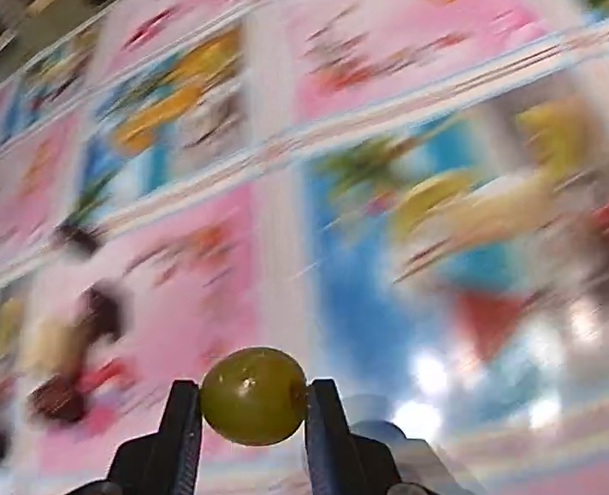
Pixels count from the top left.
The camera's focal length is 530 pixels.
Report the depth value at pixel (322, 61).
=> 0.261 metres.
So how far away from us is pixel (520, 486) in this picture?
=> 0.133 metres.
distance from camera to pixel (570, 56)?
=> 0.194 metres.
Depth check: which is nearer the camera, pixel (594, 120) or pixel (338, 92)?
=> Pixel (594, 120).
